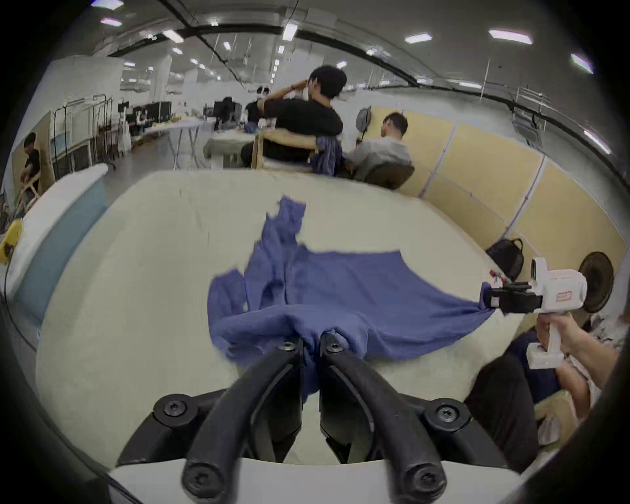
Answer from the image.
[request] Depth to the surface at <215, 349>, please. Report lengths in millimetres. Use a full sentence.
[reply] The z-distance from the camera to the surface at <215, 349> is 252 mm.
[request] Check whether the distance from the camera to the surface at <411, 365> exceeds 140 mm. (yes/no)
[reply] yes
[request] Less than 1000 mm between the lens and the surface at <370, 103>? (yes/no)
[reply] no
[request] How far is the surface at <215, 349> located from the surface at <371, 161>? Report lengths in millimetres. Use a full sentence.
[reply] The actual distance between the surface at <215, 349> and the surface at <371, 161> is close to 1399 mm.
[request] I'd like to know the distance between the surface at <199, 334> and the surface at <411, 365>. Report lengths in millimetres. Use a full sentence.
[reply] Measured point to point, the surface at <199, 334> and the surface at <411, 365> are 405 mm apart.
